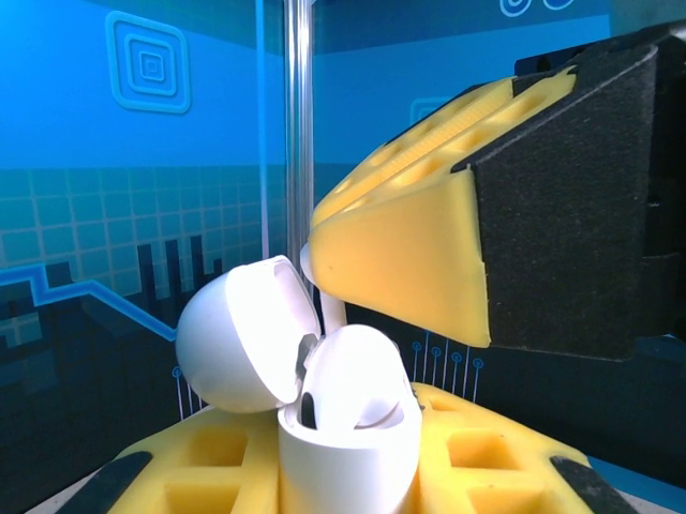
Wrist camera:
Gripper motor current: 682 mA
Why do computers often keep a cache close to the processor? A cache keeps frequently used data nearby so the processor can get it faster than from main memory.
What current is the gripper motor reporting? 682 mA
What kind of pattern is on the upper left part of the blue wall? Nested rounded squares
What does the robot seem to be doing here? Handling a white earbud and its case
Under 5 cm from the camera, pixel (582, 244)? no
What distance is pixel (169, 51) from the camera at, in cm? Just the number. 57
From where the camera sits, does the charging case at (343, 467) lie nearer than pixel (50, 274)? yes
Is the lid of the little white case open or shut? Open
